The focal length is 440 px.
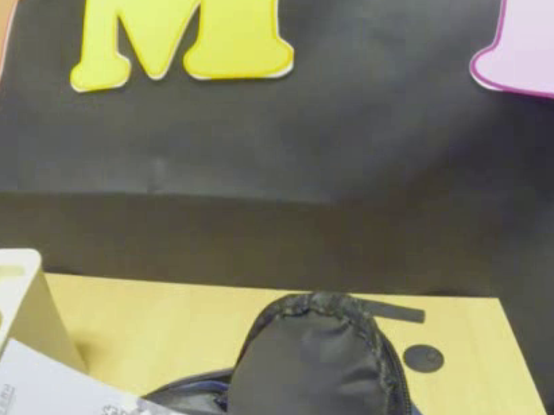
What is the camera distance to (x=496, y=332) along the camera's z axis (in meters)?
0.555

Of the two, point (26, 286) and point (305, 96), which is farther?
point (305, 96)

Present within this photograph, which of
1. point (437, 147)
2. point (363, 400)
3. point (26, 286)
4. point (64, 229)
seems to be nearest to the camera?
point (363, 400)

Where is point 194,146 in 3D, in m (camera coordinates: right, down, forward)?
(-0.116, -0.099, 0.610)

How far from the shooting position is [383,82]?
50.3 cm

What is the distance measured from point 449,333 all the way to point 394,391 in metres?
0.488

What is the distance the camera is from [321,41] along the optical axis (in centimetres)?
51.0

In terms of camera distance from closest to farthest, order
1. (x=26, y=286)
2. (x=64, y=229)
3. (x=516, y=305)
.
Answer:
(x=26, y=286), (x=516, y=305), (x=64, y=229)

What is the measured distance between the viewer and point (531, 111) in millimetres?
459

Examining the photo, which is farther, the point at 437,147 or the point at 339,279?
the point at 339,279

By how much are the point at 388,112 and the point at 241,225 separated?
270 millimetres

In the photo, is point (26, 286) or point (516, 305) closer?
point (26, 286)

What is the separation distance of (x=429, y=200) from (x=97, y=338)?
0.531m

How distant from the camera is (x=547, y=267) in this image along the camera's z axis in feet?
1.776

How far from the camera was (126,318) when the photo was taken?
66.0 centimetres

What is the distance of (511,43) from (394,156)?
0.702ft

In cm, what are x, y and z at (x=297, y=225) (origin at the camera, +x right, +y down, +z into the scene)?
(2.8, 2.8, 61.9)

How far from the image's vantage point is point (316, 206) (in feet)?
1.955

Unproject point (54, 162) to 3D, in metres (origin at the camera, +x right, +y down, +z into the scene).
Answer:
(-0.380, -0.107, 0.686)

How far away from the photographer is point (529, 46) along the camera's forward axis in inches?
16.72

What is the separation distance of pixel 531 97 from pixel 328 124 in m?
0.246

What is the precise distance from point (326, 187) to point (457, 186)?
16.8cm

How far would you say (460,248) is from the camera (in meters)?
0.584
